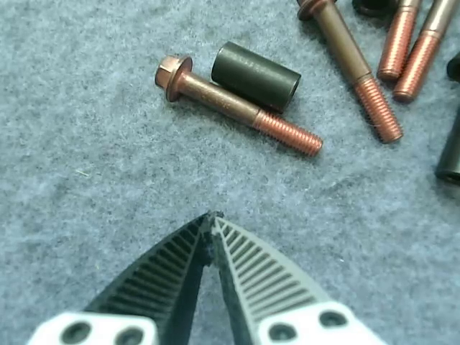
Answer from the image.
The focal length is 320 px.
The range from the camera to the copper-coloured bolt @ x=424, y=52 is 5 in.
